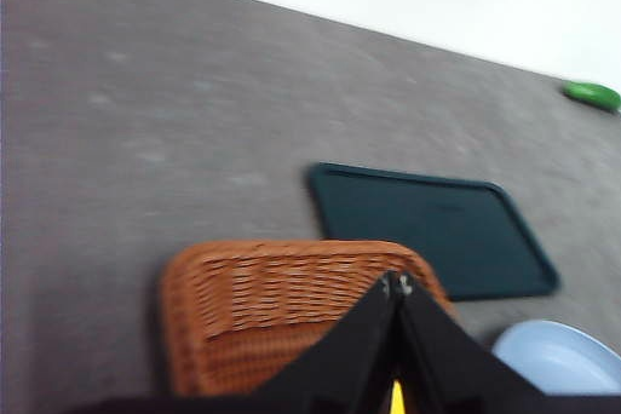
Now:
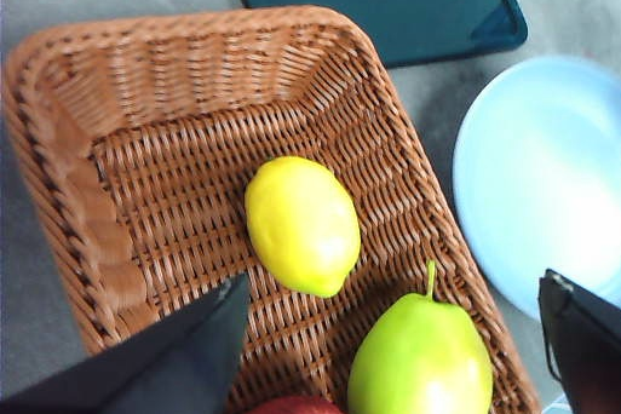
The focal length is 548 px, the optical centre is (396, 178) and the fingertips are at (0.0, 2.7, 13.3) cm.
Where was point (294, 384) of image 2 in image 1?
out of view
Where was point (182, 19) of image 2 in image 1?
[291, 244]
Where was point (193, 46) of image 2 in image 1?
[295, 264]
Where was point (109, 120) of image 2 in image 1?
[221, 322]
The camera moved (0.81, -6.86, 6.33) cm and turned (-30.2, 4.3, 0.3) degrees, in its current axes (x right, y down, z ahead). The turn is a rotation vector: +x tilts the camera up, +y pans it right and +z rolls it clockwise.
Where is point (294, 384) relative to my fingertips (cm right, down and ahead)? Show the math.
Same point in image 1: out of view, so can't triangulate
Depth ~ 29.7 cm
Right of the camera = (x - centre x) * depth / focal length = (294 - 396) * 29.7 / 548 = -5.5 cm
Down from the camera = (y - centre y) * depth / focal length = (384 - 178) * 29.7 / 548 = 11.2 cm
Offset = (right, down, depth) - fingertips = (-5.5, 11.2, 29.7) - (0.0, 2.7, 13.3) = (-5.5, 8.5, 16.4) cm
Between the fingers? no
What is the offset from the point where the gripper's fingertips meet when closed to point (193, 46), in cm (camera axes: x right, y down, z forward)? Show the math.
Same point in image 1: (295, 264)
Lens distortion: small
With the camera's turn undone = (295, 264) rotated by (30.2, -4.3, -0.3) degrees = (243, -36)
Shift in y = -36 - 46 = -82 px
Pixels from centre = -36 - 178 = -214 px
Depth = (focal length * move down - pixels from centre * move ahead) / shift = (548 * (-6.86) - (-214) * 6.33) / (-82) = (-3759.28 - (-1354.62)) / (-82) = -2404.66 / (-82) = 29.3 cm
Right of the camera = (x - centre x) * depth / focal length = (193 - 396) * 29.3 / 548 = -10.9 cm
Down from the camera = (y - centre y) * depth / focal length = (46 - 178) * 29.3 / 548 = -7.1 cm
Offset = (right, down, depth) - fingertips = (-10.9, -7.1, 29.3) - (0.0, 2.7, 13.3) = (-10.9, -9.8, 16.0) cm
Between the fingers? no
